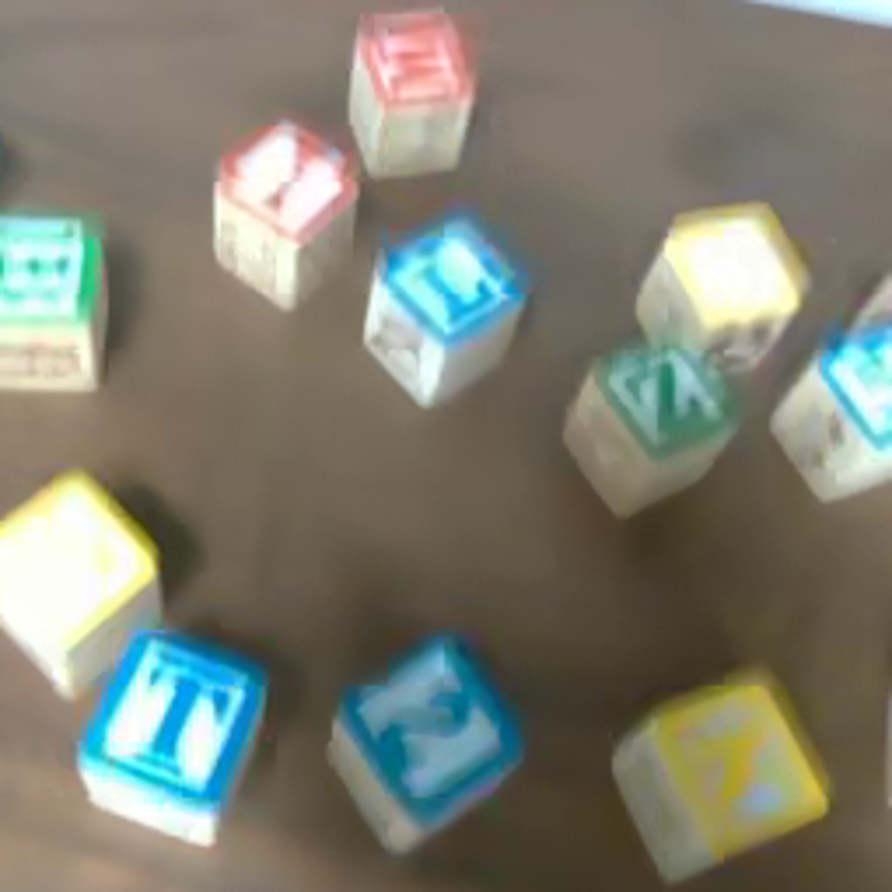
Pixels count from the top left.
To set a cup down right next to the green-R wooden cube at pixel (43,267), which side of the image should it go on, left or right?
left
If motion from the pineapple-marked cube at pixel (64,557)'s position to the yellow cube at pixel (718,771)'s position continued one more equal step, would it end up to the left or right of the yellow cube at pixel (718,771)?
right
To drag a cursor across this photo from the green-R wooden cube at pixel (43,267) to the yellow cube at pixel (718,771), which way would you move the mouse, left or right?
right
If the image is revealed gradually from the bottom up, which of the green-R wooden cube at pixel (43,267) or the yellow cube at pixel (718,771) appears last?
the green-R wooden cube
